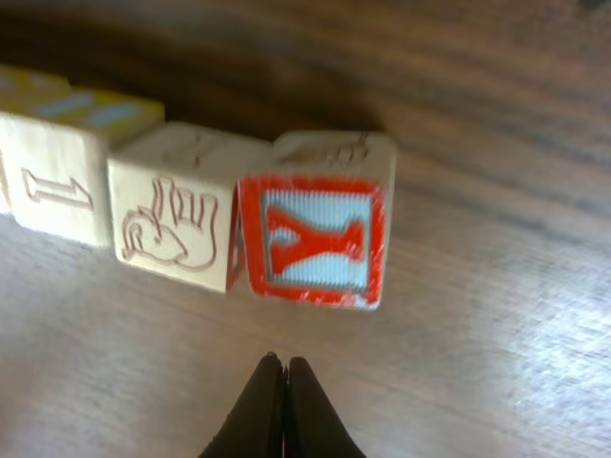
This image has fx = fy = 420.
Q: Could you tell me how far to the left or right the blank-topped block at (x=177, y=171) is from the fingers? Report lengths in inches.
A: left 0.9 inches
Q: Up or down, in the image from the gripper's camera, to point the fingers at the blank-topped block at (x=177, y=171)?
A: up
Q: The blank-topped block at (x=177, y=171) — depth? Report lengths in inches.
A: 3.5 inches
